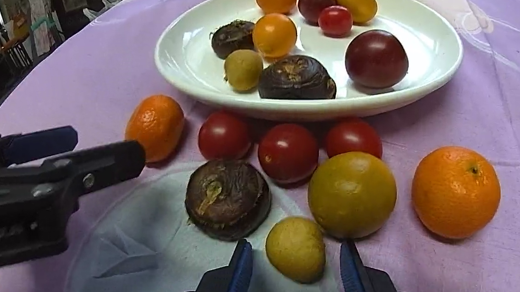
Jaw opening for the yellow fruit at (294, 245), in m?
Around 0.024 metres, I'd say.
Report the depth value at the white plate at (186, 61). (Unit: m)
About 0.212 metres.
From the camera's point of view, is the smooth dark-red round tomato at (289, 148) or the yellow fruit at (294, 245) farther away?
It's the smooth dark-red round tomato.
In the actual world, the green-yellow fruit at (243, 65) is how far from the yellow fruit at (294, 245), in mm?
The distance is about 126 millimetres.
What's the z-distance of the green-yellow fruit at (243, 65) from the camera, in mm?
I'd estimate 176 millimetres.
